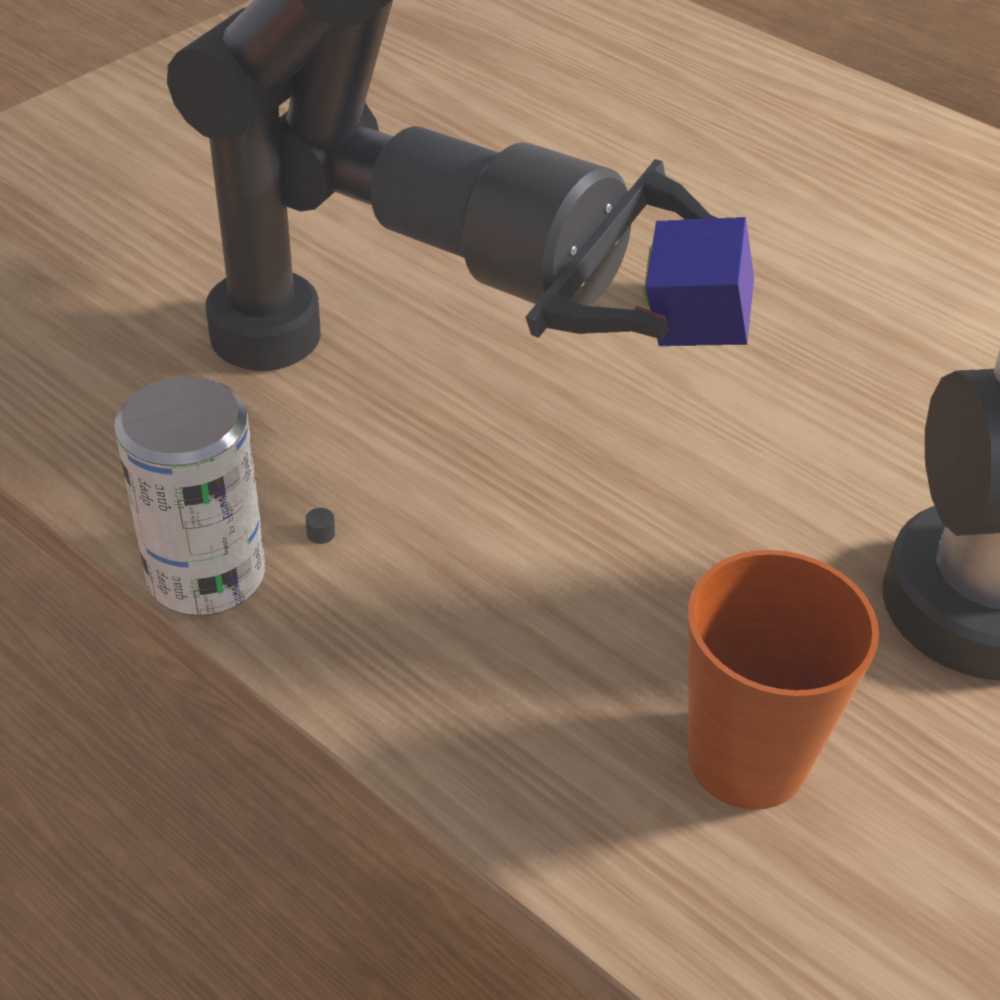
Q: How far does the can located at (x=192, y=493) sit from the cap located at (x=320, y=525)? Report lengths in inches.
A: about 4.6 inches
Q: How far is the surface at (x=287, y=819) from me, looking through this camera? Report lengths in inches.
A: about 66.8 inches
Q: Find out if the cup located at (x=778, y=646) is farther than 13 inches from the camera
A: yes
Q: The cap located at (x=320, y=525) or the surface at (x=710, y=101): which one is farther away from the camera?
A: the surface at (x=710, y=101)
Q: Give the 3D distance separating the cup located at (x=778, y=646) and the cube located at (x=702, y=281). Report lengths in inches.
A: about 7.4 inches
